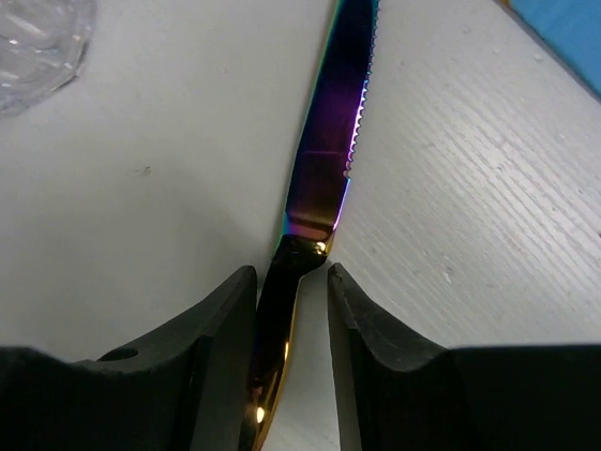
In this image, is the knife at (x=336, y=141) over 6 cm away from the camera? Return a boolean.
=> True
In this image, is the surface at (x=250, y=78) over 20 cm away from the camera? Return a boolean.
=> False
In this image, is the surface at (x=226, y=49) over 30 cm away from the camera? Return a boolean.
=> False
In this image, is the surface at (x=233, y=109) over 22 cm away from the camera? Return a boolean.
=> False
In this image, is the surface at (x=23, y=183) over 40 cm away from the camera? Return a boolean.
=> False
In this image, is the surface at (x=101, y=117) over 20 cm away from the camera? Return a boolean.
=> False
